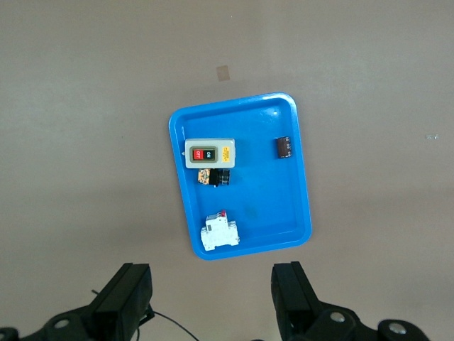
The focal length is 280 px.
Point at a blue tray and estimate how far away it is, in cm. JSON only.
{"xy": [265, 198], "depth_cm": 61.7}
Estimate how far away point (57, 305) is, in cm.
65.5
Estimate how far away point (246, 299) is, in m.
0.659
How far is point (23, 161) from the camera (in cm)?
59.8
